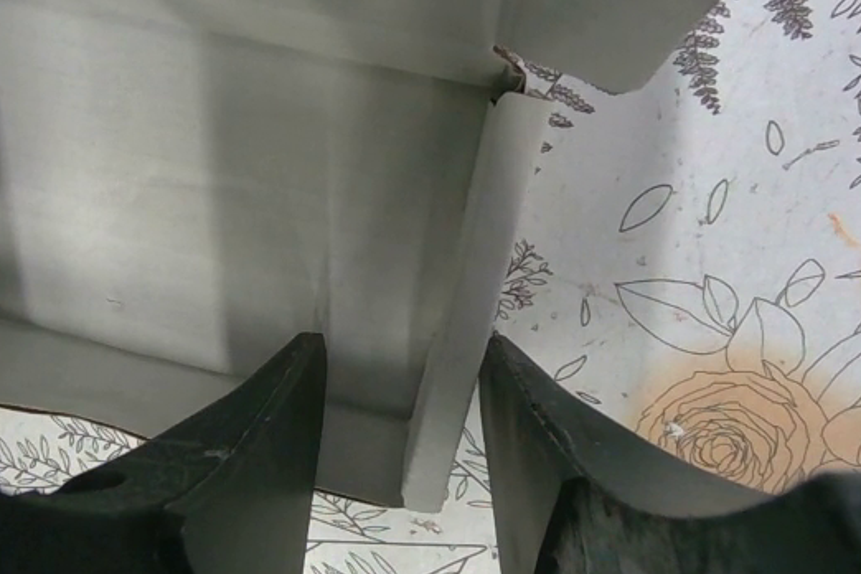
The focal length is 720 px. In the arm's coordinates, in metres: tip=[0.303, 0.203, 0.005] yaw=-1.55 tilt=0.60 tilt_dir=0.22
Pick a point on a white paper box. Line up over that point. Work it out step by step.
White paper box: at (249, 159)
Spot straight below the gripper: (403, 346)
Gap right in the picture ≈ -0.030 m
Gap up in the picture ≈ 0.040 m
Picture right, in the arm's axes = (cos(yaw), sin(yaw)) = (cos(-1.55), sin(-1.55)) = (0.021, -1.000)
Picture up, in the arm's axes = (-sin(yaw), cos(yaw)) = (1.000, 0.021)
Move = gap right × picture right + gap up × picture up = -0.030 × (0.021, -1.000) + 0.040 × (1.000, 0.021) = (0.039, 0.031) m
Goal = tip + move = (0.303, 0.203) + (0.039, 0.031) = (0.342, 0.234) m
Length of the move = √(0.039² + 0.031²) = 0.050 m
Lined up to begin with (within 0.02 m)? 0.050 ≥ 0.02, so no
